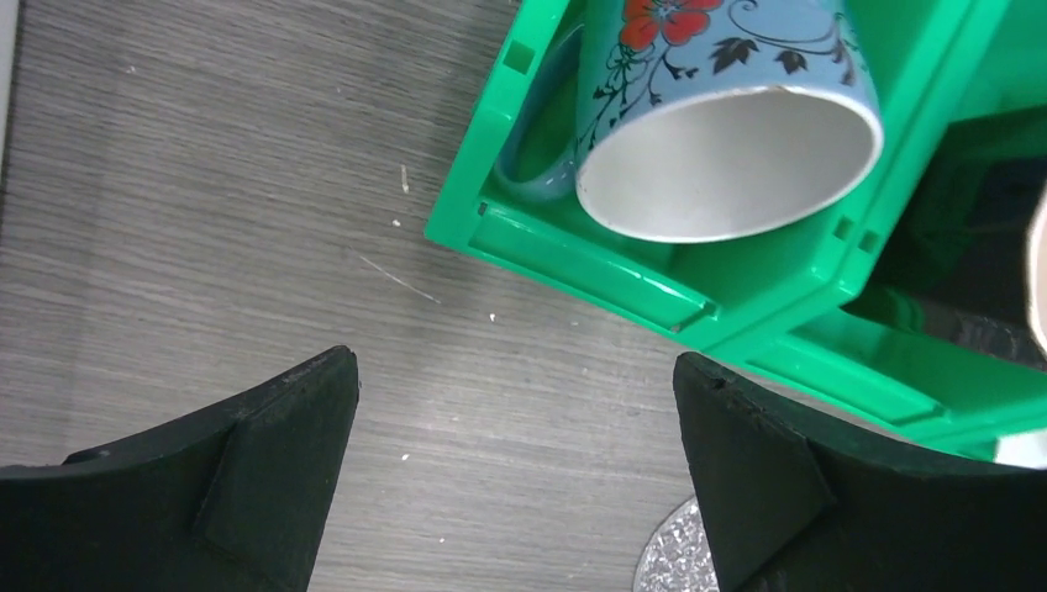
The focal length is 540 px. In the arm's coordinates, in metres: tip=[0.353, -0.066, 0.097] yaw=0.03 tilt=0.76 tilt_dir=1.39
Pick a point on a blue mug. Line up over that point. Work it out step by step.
Blue mug: at (703, 70)
Going straight down, the gripper lands at: (479, 316)
Gap right in the picture ~ 0.038 m
Gap up in the picture ~ 0.073 m
Picture right, in the arm's axes = (cos(yaw), sin(yaw)) = (cos(0.03), sin(0.03)) = (1.000, 0.030)
Picture up, in the arm's axes = (-sin(yaw), cos(yaw)) = (-0.030, 1.000)
Move = gap right * picture right + gap up * picture up = 0.038 * (1.000, 0.030) + 0.073 * (-0.030, 1.000) = (0.036, 0.074) m
New position = tip + move = (0.353, -0.066) + (0.036, 0.074) = (0.389, 0.008) m
Distance to move = sqrt(0.036**2 + 0.074**2) = 0.082 m
Lined up to begin with (within 0.02 m)? 0.082 >= 0.02, so no
